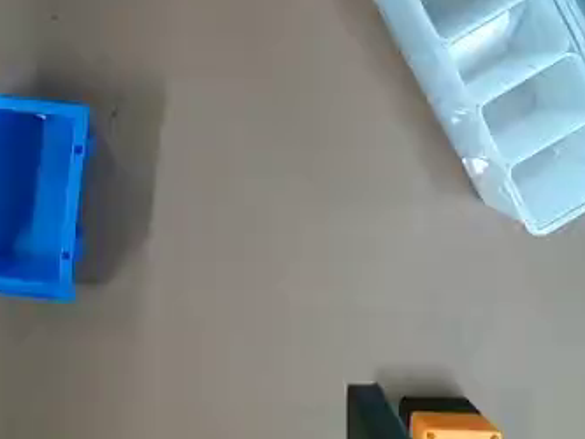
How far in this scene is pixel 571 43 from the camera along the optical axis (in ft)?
1.827

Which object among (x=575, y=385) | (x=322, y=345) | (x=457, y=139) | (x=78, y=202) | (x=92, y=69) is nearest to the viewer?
(x=78, y=202)

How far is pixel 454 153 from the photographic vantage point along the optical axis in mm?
662

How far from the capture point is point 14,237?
60.8cm

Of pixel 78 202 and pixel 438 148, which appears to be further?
pixel 438 148

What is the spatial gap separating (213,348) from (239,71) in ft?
0.868

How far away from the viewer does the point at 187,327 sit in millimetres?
654

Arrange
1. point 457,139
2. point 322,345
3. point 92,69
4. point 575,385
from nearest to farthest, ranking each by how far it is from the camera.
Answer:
point 92,69, point 457,139, point 322,345, point 575,385

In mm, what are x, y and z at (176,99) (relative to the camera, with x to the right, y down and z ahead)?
(-106, -110, 609)

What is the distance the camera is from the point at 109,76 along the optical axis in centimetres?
59.5

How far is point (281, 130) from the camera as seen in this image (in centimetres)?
63.1

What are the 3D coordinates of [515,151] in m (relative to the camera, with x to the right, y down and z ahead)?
(0.178, -0.057, 0.580)

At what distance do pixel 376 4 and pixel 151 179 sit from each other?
0.259 metres

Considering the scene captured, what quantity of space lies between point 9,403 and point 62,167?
236 millimetres

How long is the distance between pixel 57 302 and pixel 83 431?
0.130 meters

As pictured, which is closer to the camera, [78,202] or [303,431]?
[78,202]

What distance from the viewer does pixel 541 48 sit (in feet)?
1.887

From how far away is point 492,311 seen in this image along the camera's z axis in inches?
27.52

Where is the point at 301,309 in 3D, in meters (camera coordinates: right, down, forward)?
(0.006, 0.085, 0.668)

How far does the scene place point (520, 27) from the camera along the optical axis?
576 millimetres

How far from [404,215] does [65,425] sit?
38.3 centimetres

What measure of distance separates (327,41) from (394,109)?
89 mm

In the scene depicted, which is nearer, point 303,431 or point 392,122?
point 392,122
